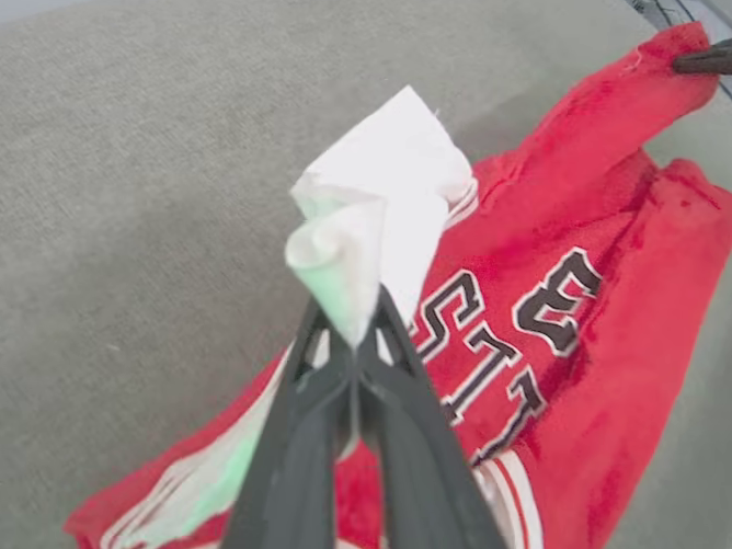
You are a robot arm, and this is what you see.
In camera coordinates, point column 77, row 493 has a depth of 21.4 centimetres.
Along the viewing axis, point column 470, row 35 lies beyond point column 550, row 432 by 18.4 centimetres.
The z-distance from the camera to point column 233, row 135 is 32.9 centimetres.
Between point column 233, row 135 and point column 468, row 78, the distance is 21.8 centimetres.
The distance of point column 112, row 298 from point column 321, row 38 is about 26.4 centimetres.
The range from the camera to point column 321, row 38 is 40.7 centimetres.
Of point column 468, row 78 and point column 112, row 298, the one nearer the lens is point column 112, row 298.
